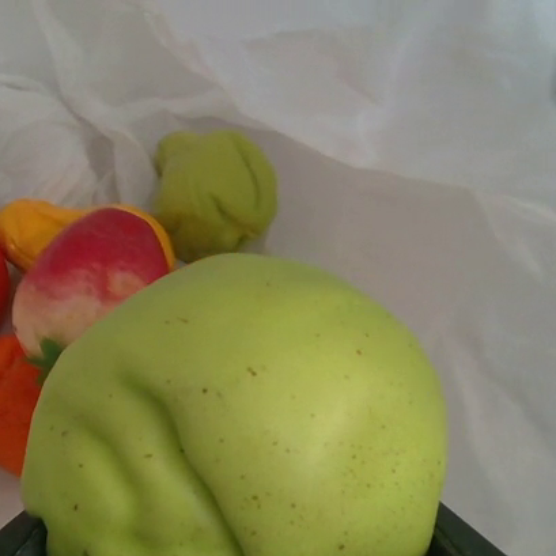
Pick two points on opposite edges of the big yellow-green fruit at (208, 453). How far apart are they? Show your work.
Real size ≈ 6.7 cm
Opposite edges: (26, 453), (446, 453)
Size in pixels = 446 − 26 = 420 px
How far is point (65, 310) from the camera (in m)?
0.194
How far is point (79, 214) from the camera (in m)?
0.263
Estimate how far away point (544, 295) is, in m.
0.381
